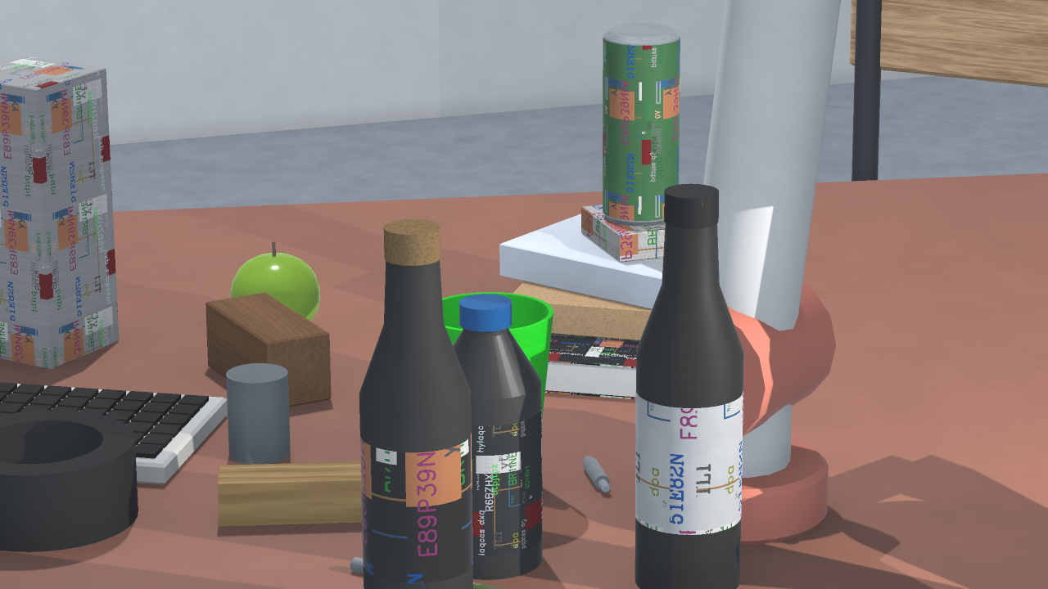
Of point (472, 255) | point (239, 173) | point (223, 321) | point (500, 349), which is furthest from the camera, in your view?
point (239, 173)

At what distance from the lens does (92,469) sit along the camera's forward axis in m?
1.799

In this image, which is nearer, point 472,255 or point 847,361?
point 847,361

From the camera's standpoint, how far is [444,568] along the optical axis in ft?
5.410

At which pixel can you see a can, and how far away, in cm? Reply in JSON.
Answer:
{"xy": [639, 121], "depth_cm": 209.7}

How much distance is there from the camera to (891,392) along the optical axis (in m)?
2.060

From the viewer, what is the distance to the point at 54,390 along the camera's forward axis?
202.2 centimetres

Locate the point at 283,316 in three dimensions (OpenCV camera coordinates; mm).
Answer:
(-162, 15, 2071)

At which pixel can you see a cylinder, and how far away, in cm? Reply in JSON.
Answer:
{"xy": [258, 413], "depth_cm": 192.5}

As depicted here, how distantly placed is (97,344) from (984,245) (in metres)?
0.703

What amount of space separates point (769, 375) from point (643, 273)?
0.329 meters

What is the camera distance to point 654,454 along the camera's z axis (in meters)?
1.706

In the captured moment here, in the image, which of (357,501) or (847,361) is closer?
(357,501)

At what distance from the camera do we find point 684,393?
1687mm

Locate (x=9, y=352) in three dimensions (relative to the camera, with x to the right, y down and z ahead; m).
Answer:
(-0.358, 0.040, 2.131)

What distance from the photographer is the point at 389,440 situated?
1.626 m

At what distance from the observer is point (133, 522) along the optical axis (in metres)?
1.843

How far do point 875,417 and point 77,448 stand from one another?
0.523m

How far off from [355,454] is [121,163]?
10.852 feet
